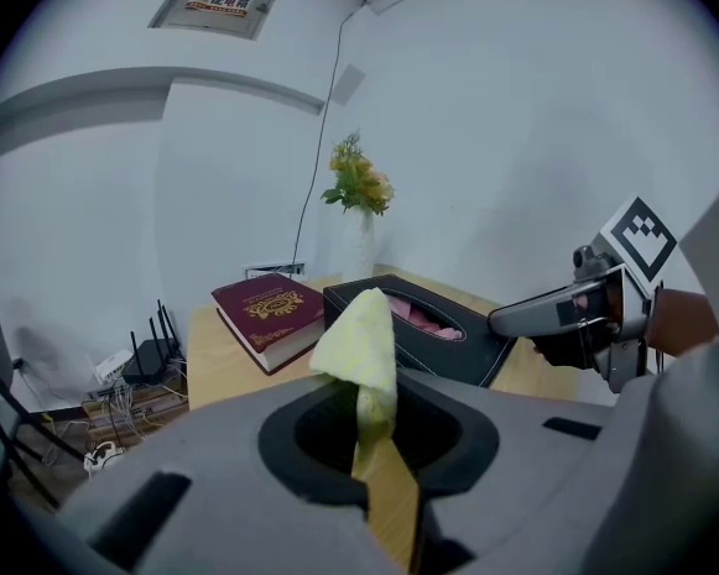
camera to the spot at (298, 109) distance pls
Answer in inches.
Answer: 25.0
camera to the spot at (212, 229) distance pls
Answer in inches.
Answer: 24.7
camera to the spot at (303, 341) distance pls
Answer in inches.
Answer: 10.2
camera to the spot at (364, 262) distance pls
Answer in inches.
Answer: 16.0
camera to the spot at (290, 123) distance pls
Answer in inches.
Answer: 25.4
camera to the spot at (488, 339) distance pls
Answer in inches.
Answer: 5.7
